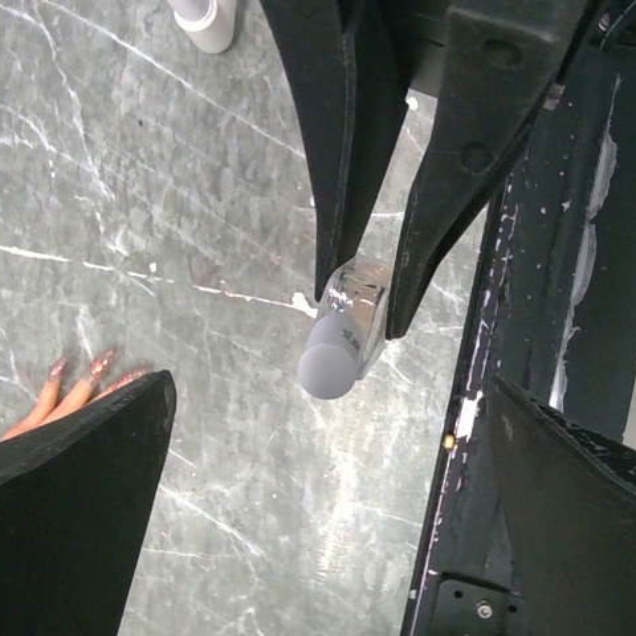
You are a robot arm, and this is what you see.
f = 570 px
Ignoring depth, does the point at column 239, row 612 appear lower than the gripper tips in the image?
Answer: Yes.
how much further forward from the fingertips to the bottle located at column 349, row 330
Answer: That'd be 1.8 cm.
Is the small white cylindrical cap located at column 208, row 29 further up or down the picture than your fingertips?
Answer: In the picture, the small white cylindrical cap located at column 208, row 29 appears further up.
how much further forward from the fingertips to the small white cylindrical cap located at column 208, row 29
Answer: That'd be 35.3 cm.
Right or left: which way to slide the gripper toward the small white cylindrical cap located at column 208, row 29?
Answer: Left, I think.
